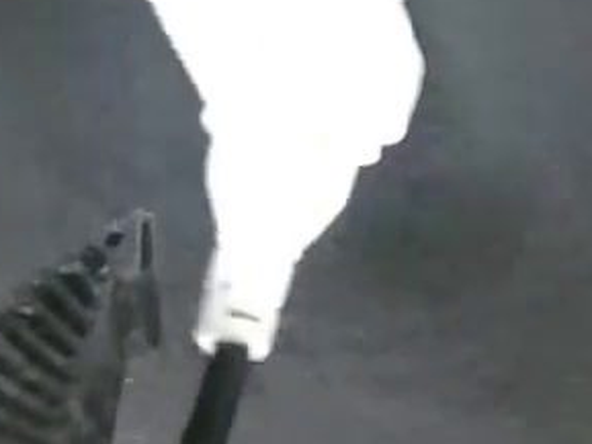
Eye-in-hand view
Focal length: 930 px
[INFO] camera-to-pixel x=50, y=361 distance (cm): 10.0
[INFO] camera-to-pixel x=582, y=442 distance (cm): 20.4
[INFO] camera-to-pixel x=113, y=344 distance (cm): 11.7
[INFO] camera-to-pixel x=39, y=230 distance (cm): 19.1
